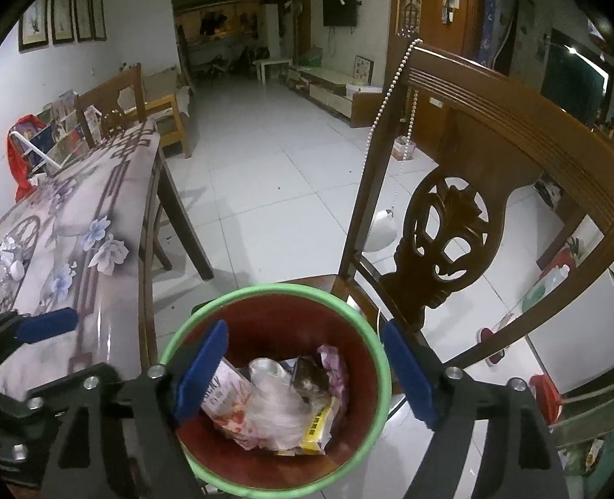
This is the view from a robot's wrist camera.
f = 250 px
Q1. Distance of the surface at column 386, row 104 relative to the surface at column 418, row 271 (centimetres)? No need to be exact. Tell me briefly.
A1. Around 28 cm.

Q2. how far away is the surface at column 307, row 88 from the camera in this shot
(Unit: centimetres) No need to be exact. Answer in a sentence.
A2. Its depth is about 270 cm.

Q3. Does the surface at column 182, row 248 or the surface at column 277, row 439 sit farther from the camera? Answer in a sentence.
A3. It's the surface at column 182, row 248.

